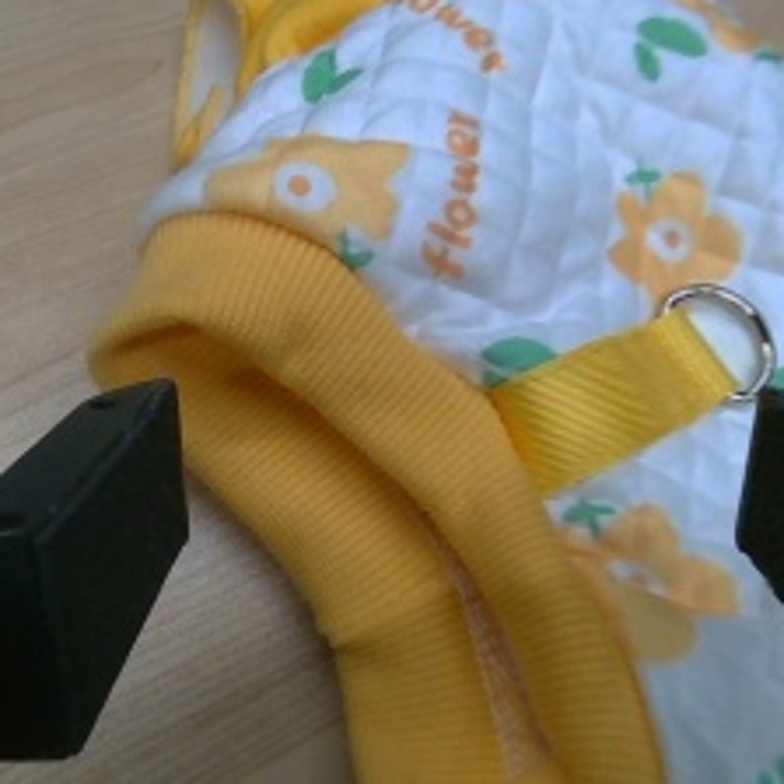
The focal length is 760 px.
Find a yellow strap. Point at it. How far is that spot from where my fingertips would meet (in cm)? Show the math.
Where the fingertips would meet: pixel (453, 436), depth: about 11.4 cm
Yellow strap: pixel (596, 404), depth: about 12.0 cm
Forward = object depth - fingertip depth = 12.0 - 11.4 = 0.6 cm
Right of the fingertips: about 2.3 cm
Down from the fingertips: about -0.5 cm
Total distance = sqrt(forward^2 + right^2 + down^2) = sqrt(0.6^2 + 2.3^2 + (-0.5)^2) = 2.4 cm
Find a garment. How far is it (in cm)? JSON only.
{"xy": [544, 148], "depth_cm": 13.6}
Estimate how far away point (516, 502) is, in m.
0.111
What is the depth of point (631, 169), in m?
0.148
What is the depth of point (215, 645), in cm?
12.7
